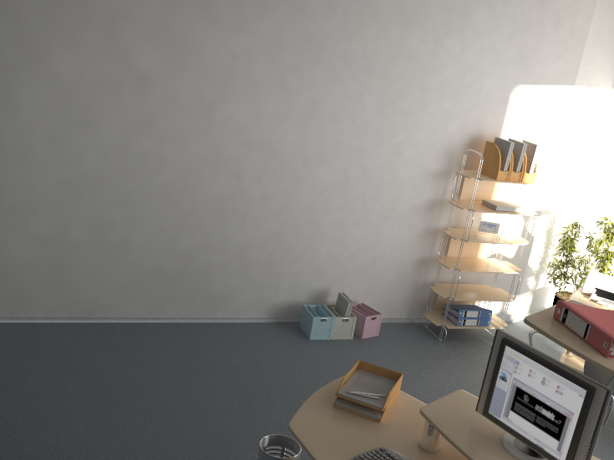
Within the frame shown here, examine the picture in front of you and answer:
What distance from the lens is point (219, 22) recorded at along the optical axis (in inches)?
201

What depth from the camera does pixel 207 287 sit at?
18.7 feet

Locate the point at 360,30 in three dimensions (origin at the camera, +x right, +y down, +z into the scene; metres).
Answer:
(0.39, -1.45, 5.47)

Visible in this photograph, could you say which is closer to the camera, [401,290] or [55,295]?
[55,295]

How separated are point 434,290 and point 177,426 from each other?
2.69 meters

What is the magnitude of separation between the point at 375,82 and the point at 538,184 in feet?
5.07

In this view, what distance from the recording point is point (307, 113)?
218 inches

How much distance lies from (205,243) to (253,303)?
66cm

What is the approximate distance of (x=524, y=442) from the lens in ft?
9.38

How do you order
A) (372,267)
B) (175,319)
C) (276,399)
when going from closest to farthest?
1. (276,399)
2. (175,319)
3. (372,267)

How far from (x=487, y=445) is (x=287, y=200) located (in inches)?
122

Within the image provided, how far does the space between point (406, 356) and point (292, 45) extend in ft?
8.15

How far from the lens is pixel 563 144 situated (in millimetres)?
6447

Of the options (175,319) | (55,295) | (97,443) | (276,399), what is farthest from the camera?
(175,319)

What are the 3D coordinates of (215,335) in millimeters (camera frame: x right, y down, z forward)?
(-696, 797, 5560)

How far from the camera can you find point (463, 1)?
18.6 feet

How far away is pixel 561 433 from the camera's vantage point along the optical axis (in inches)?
107

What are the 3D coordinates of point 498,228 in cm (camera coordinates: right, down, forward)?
(155, -1, 608)

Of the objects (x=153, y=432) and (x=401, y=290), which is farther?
(x=401, y=290)

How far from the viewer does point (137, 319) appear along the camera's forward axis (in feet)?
18.3

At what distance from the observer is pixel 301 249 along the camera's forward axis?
5.87 metres

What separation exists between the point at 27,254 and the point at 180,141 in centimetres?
134
